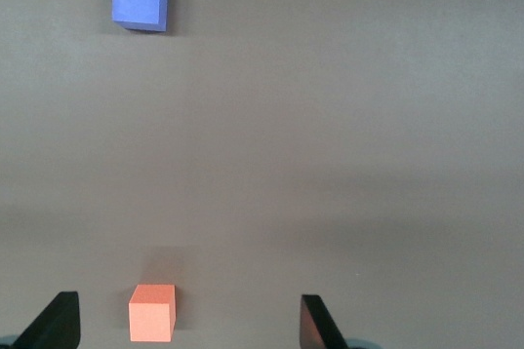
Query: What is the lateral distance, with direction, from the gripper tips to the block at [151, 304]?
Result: left: 8.3 centimeters
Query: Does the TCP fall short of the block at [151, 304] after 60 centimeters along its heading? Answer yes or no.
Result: no
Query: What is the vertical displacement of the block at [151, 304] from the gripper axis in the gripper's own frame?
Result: down: 19.1 centimeters
